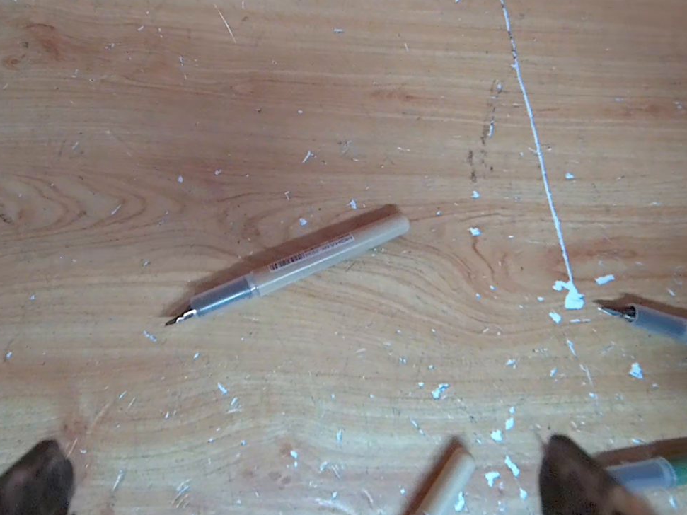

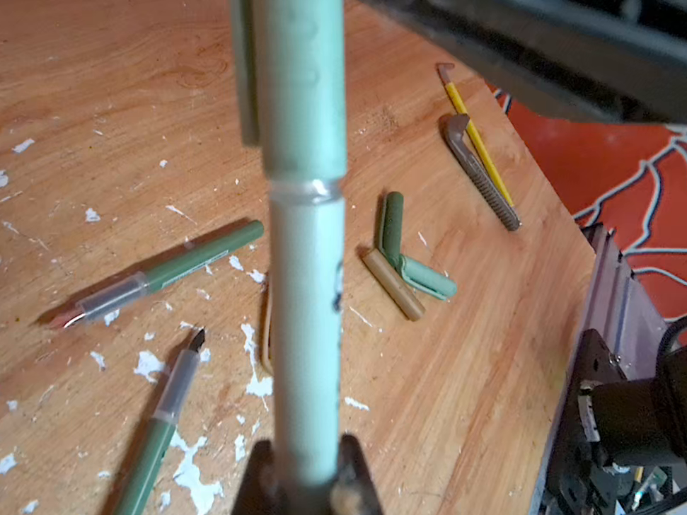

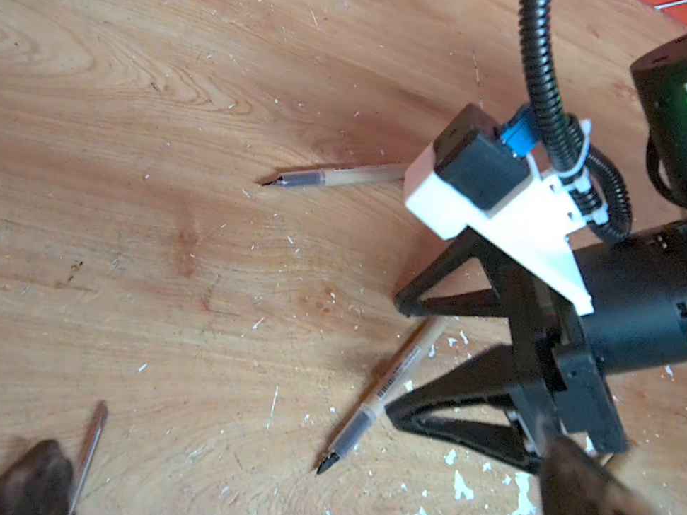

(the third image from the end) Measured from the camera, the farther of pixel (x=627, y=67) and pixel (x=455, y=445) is pixel (x=627, y=67).
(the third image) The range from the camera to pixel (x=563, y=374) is 8.4 inches.
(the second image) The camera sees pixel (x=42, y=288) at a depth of 7.8 inches.
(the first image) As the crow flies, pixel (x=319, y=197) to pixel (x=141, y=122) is 3.8 inches.
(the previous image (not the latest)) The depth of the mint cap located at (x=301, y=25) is 2.3 inches.
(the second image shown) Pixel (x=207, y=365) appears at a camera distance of 9.5 inches.
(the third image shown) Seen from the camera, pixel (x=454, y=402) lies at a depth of 9.4 inches.
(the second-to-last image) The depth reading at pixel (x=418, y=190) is 16.4 inches.
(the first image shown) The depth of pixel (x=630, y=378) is 10.3 inches.
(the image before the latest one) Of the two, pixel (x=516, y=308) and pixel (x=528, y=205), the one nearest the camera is pixel (x=516, y=308).
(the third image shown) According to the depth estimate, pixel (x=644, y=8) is 23.5 inches from the camera.
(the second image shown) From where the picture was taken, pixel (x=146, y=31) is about 10.7 inches away.
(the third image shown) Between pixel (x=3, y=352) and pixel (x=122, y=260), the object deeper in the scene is pixel (x=122, y=260).
